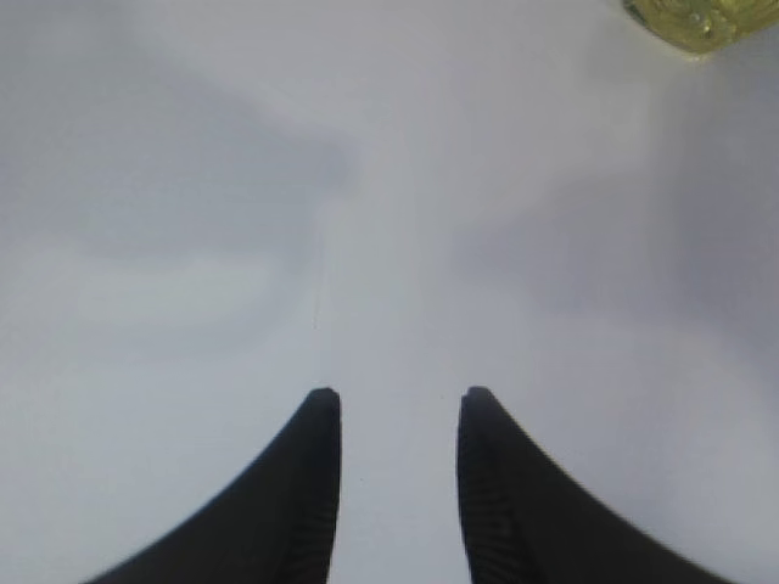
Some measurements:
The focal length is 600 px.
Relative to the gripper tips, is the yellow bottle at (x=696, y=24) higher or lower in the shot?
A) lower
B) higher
B)
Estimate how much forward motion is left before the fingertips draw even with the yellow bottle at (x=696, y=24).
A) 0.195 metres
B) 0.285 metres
A)
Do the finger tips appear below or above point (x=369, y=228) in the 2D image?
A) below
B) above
A)
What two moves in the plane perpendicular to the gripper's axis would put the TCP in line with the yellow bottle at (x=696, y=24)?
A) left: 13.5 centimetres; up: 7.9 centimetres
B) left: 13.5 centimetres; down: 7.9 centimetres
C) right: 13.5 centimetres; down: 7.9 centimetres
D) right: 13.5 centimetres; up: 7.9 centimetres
D)
